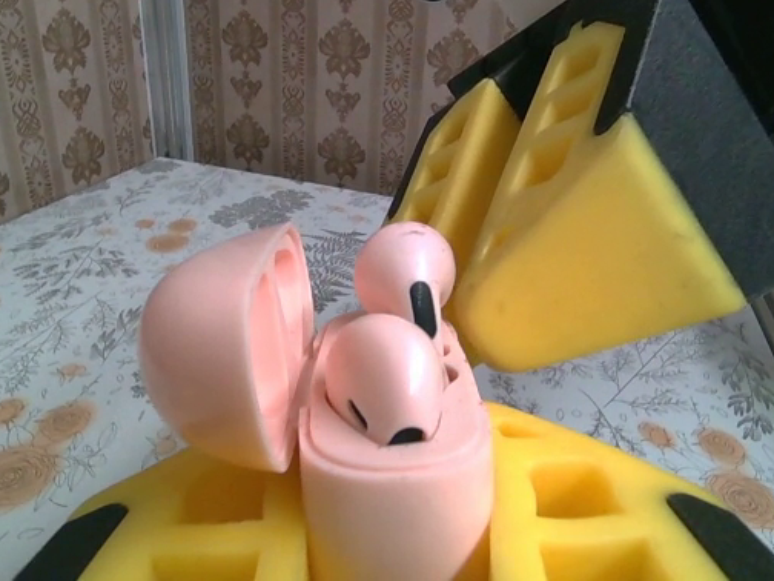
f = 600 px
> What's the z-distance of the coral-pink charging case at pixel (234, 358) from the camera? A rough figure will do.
About 5 centimeters.
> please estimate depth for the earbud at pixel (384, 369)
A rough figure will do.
About 6 centimeters.
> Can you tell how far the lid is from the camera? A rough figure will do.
About 6 centimeters.
